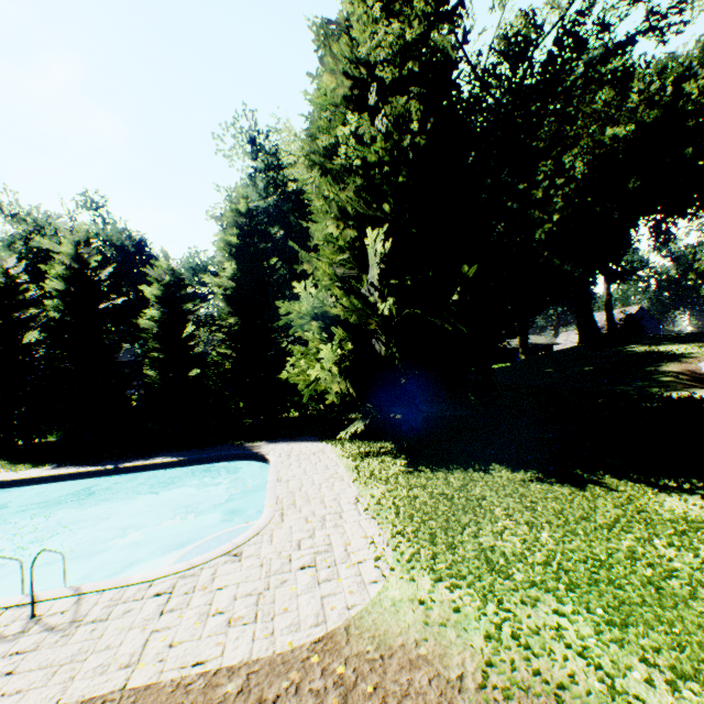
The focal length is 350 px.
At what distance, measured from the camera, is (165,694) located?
416cm

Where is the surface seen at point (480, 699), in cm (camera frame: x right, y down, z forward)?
(139, 377, 382)

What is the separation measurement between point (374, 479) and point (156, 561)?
276 inches

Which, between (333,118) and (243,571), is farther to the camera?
(333,118)

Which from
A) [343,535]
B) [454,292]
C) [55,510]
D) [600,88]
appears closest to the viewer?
[343,535]

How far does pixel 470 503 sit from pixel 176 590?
21.6 ft

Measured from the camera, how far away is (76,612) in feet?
19.0

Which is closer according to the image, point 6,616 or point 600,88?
point 6,616

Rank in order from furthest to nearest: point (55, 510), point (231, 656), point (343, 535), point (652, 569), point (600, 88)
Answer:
point (600, 88) → point (55, 510) → point (343, 535) → point (652, 569) → point (231, 656)

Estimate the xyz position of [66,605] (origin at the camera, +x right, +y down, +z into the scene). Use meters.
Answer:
(-4.85, 4.30, 5.98)

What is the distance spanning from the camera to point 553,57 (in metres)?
13.0

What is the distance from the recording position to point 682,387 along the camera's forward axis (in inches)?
776

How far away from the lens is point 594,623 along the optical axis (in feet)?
15.6

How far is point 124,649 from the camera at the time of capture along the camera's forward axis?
490 centimetres

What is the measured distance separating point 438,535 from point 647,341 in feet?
112

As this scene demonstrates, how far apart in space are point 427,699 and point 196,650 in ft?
10.1

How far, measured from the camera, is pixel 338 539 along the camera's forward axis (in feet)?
24.7

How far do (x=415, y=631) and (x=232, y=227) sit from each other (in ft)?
79.6

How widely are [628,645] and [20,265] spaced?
3202 cm

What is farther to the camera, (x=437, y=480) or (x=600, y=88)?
(x=600, y=88)

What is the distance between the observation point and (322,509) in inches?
360

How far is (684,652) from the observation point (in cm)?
420

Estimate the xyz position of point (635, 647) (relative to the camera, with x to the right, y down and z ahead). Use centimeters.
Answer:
(337, 352, 419)
